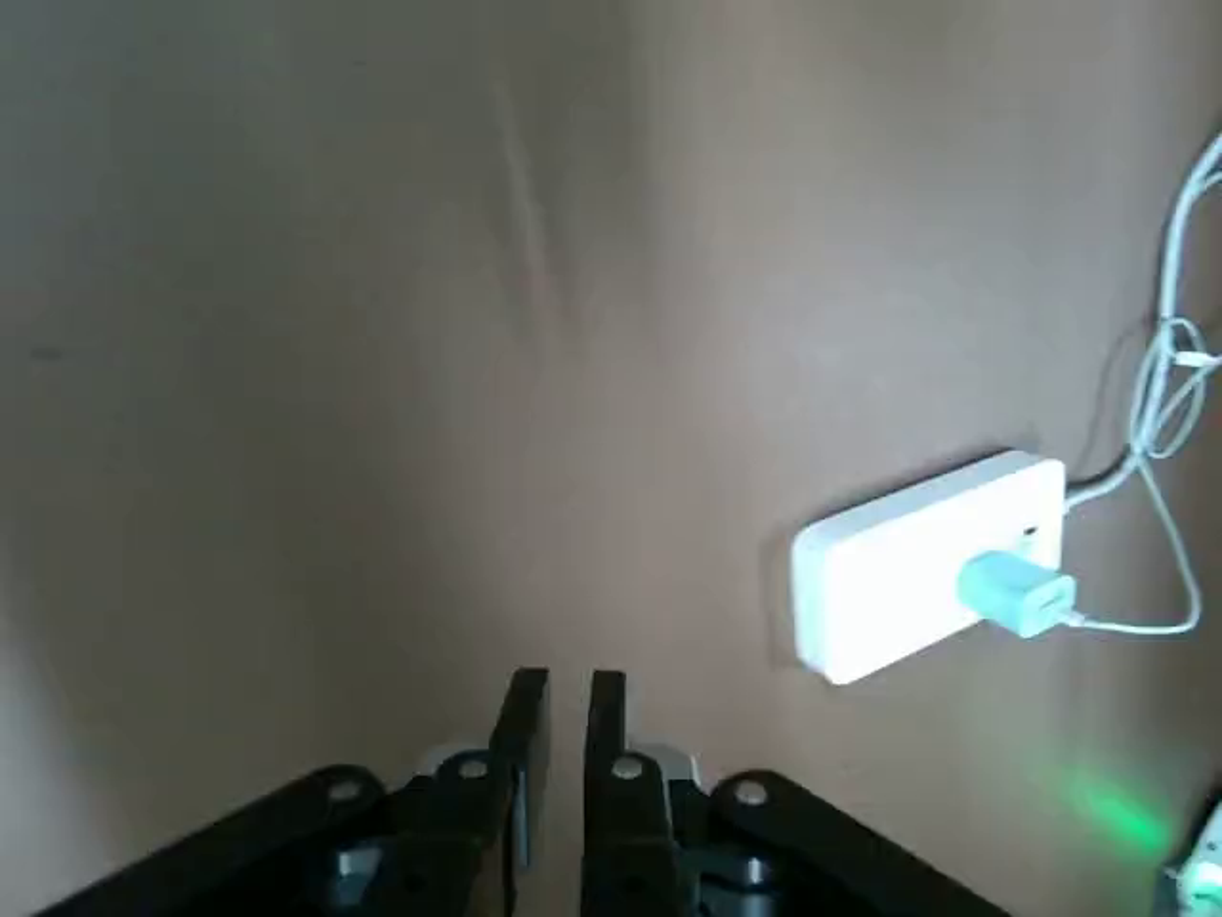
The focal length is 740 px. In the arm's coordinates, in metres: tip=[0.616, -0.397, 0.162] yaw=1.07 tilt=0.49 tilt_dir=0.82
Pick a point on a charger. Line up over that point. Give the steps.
Charger: pixel (1014, 591)
Going straight down, the gripper lands at: (414, 509)
Error right in the image ≈ 0.299 m
Error up in the image ≈ -0.072 m
Image right, in the arm's axes = (cos(yaw), sin(yaw)) = (cos(1.07), sin(1.07)) = (0.480, 0.877)
Image up, in the arm's axes = (-sin(yaw), cos(yaw)) = (-0.877, 0.480)
Move = error right × image right + error up × image up = 0.299 × (0.480, 0.877) + (-0.072) × (-0.877, 0.480) = (0.207, 0.228) m
Target = tip + move = (0.616, -0.397) + (0.207, 0.228) = (0.823, -0.169) m
Length of the move = √(0.207² + 0.228²) = 0.308 m
Lined up already (within 0.02 m)? 0.308 ≥ 0.02, so no
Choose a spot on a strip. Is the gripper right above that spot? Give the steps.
Strip: pixel (881, 583)
Going straight down, the gripper lands at: (414, 509)
Error right in the image ≈ 0.232 m
Error up in the image ≈ -0.067 m
Image right, in the arm's axes = (cos(yaw), sin(yaw)) = (cos(1.07), sin(1.07)) = (0.480, 0.877)
Image up, in the arm's axes = (-sin(yaw), cos(yaw)) = (-0.877, 0.480)
Move = error right × image right + error up × image up = 0.232 × (0.480, 0.877) + (-0.067) × (-0.877, 0.480) = (0.170, 0.171) m
Target = tip + move = (0.616, -0.397) + (0.170, 0.171) = (0.786, -0.226) m
Length of the move = √(0.170² + 0.171²) = 0.241 m
Lined up (within 0.02 m)? 0.241 ≥ 0.02, so no
